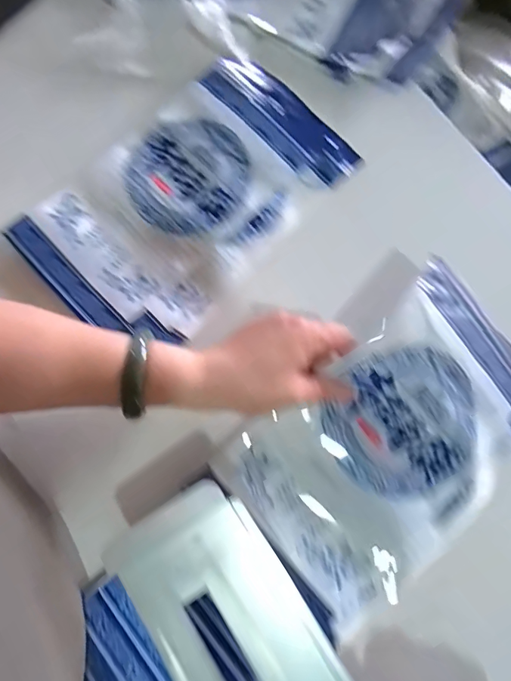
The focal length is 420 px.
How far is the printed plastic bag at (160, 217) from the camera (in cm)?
42.5
